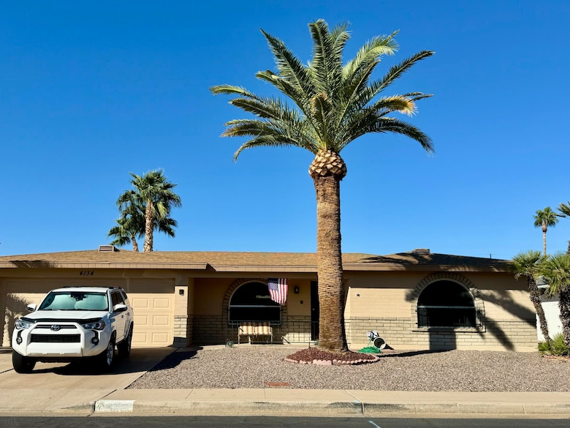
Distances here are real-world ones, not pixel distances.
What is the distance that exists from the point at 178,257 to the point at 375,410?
12953 millimetres

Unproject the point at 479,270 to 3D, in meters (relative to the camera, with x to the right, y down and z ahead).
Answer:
(6.52, 1.89, 18.45)

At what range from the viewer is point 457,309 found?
18795 millimetres

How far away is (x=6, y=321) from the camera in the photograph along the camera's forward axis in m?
17.9

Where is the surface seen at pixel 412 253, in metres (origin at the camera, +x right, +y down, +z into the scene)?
(4.96, 1.54, 21.29)

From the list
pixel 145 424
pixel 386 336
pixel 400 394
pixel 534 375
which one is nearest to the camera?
pixel 145 424

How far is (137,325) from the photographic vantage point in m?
18.3

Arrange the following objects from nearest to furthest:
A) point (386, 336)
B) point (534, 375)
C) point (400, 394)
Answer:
point (400, 394)
point (534, 375)
point (386, 336)

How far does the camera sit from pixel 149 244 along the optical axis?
106ft

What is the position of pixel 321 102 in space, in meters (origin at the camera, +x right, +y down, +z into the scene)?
(0.96, -2.93, 14.20)

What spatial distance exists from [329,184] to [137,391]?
784 centimetres

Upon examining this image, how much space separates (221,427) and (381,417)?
271 centimetres

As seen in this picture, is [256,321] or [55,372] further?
[256,321]

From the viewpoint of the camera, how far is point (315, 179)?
15.3 m

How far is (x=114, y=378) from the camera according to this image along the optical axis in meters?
11.0

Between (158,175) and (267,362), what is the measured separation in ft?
75.0

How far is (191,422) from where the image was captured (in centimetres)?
780

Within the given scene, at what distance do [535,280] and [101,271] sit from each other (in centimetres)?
1408

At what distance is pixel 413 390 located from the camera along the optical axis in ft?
34.7

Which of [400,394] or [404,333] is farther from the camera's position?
[404,333]

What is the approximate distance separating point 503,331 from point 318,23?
473 inches

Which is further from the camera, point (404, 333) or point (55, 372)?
point (404, 333)

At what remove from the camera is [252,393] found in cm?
969
